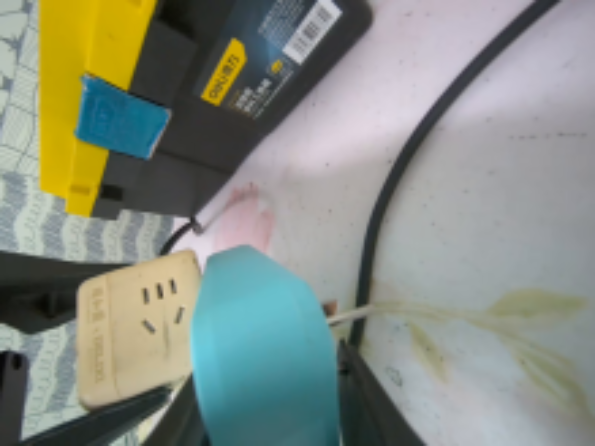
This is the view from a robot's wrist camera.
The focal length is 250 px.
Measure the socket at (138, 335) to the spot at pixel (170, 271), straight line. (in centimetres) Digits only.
3.0
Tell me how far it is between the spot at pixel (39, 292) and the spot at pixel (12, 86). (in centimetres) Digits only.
42.0
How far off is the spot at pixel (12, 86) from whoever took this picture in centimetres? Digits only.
32.8
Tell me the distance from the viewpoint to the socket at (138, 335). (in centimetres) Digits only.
10.6
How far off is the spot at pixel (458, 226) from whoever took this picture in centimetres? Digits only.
13.2
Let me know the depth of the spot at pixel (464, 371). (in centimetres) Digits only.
12.3
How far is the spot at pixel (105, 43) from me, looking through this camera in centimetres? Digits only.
13.6
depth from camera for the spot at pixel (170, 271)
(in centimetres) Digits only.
12.4
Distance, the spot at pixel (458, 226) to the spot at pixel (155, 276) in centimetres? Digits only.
15.4
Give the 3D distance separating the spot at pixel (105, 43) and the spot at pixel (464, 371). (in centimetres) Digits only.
25.0
